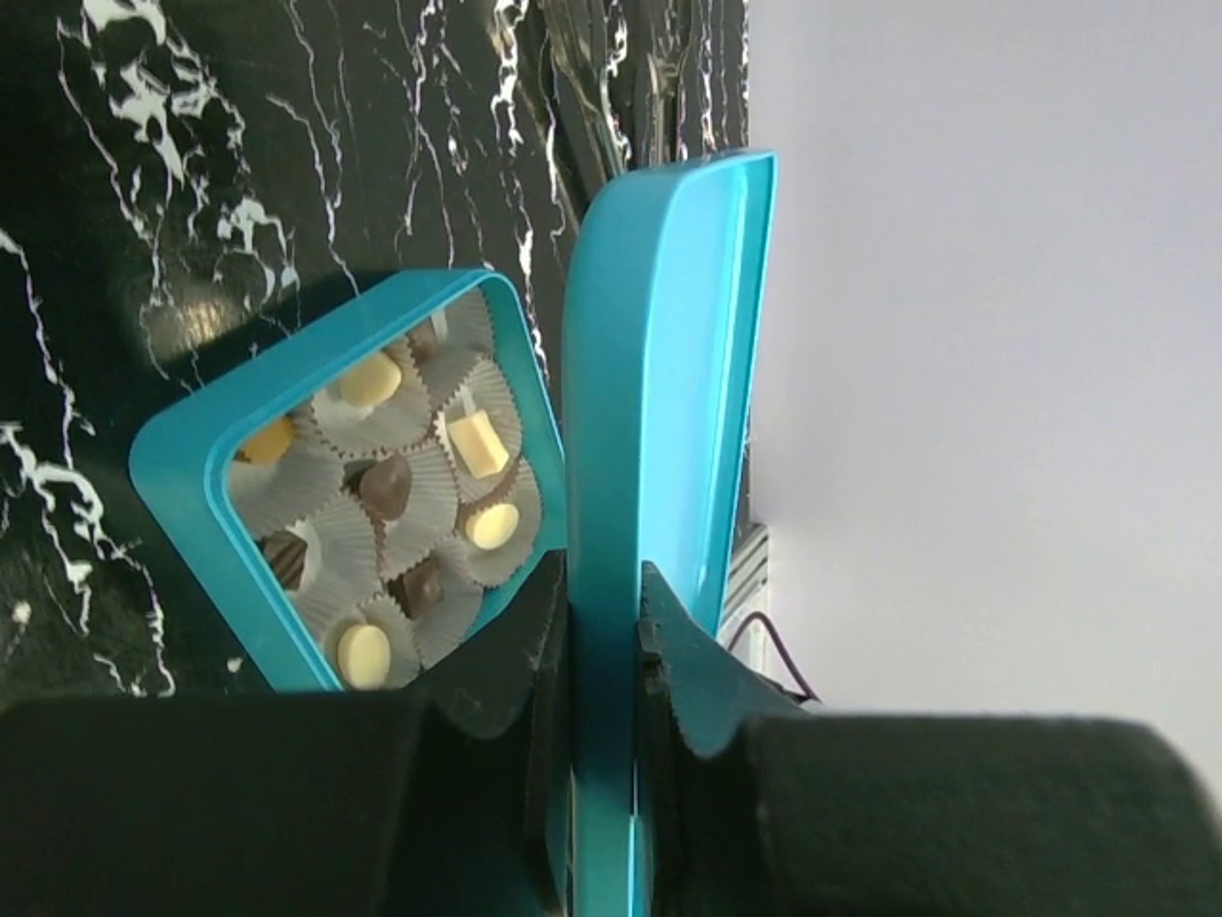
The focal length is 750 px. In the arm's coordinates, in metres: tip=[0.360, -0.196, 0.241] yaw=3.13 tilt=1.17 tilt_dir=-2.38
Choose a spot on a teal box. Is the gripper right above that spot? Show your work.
Teal box: pixel (180, 469)
Spot straight below the gripper: (55, 457)
Offset right in the image ≈ 0.025 m
Offset up in the image ≈ -0.005 m
Image right, in the arm's axes = (cos(yaw), sin(yaw)) = (cos(3.13), sin(3.13)) = (-1.000, 0.012)
Image up, in the arm's axes = (-sin(yaw), cos(yaw)) = (-0.012, -1.000)
Move = offset right · image right + offset up · image up = 0.025 · (-1.000, 0.012) + (-0.005) · (-0.012, -1.000) = (-0.025, 0.005) m
Goal = tip + move = (0.360, -0.196) + (-0.025, 0.005) = (0.335, -0.191) m
Distance to move = √((-0.025)² + 0.005²) = 0.025 m
Lined up (within 0.02 m)? 0.025 ≥ 0.02, so no
